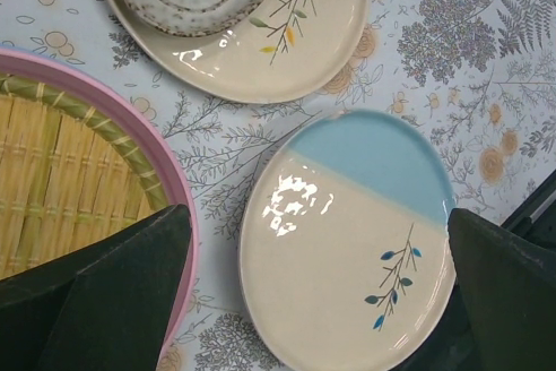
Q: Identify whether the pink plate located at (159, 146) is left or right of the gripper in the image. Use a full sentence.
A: To bring the tool in line with the pink plate located at (159, 146), nudge it left.
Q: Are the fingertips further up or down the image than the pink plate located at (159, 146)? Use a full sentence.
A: In the image, the fingertips appear further down.
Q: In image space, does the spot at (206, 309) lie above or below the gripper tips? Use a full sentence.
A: The spot at (206, 309) appears below the gripper tips in the photo.
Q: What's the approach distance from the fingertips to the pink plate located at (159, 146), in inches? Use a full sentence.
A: Only counting the approach direction, the pink plate located at (159, 146) is forward of the fingertip plane by 3 inches.
